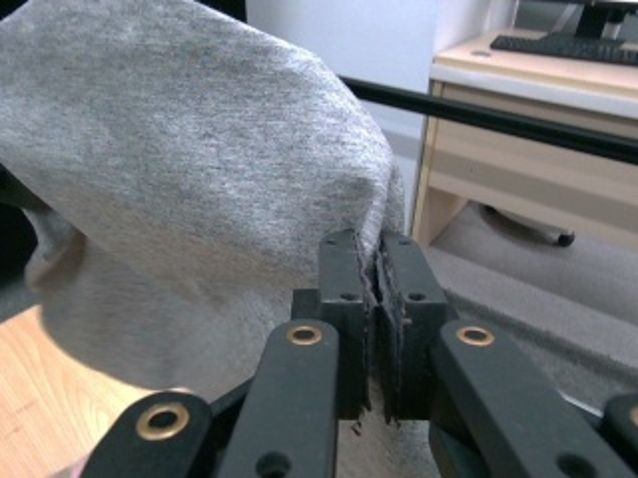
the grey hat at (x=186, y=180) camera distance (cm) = 12.7
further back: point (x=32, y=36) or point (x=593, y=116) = point (x=593, y=116)
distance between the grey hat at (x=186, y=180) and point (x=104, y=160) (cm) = 3.4
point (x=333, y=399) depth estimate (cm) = 5.5
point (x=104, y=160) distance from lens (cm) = 13.9
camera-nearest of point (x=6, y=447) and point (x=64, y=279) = point (x=64, y=279)
